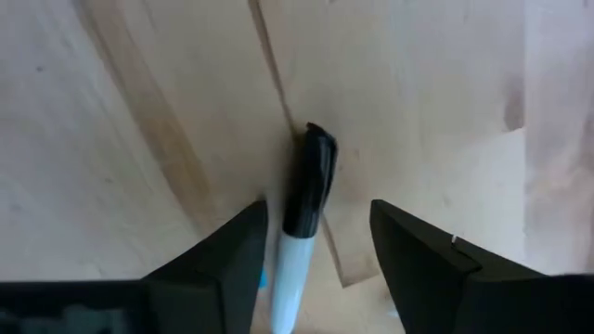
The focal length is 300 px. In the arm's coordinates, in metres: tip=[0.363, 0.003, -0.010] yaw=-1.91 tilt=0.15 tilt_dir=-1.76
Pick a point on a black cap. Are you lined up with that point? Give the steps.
Black cap: at (304, 200)
Spot straight below the gripper: (324, 215)
Offset right in the picture ≈ -0.009 m
Offset up in the picture ≈ 0.010 m
Picture right, in the arm's axes = (cos(yaw), sin(yaw)) = (cos(-1.91), sin(-1.91)) = (-0.333, -0.943)
Picture up, in the arm's axes = (-sin(yaw), cos(yaw)) = (0.943, -0.333)
Move = offset right × picture right + offset up × picture up = -0.009 × (-0.333, -0.943) + 0.010 × (0.943, -0.333) = (0.012, 0.005) m
Goal = tip + move = (0.363, 0.003) + (0.012, 0.005) = (0.375, 0.008) m
Distance to move = √(0.012² + 0.005²) = 0.013 m
Lined up (within 0.02 m)? 0.013 < 0.02, so yes
